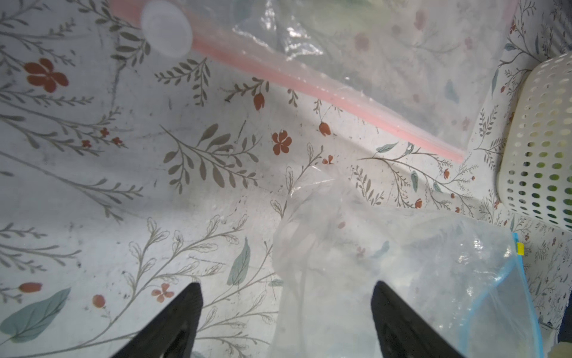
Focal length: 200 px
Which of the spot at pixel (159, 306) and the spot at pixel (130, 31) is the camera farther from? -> spot at pixel (159, 306)
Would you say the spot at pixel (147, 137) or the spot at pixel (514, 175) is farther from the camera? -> spot at pixel (514, 175)
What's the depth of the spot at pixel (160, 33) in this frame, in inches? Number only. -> 2.7
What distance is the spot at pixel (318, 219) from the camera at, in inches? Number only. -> 6.8
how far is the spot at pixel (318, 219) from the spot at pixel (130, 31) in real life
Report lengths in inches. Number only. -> 6.6
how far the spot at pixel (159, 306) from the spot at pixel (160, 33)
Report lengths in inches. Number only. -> 5.8
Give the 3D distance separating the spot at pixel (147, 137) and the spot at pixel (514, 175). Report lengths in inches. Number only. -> 15.5
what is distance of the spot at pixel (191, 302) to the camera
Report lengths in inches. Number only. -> 3.4
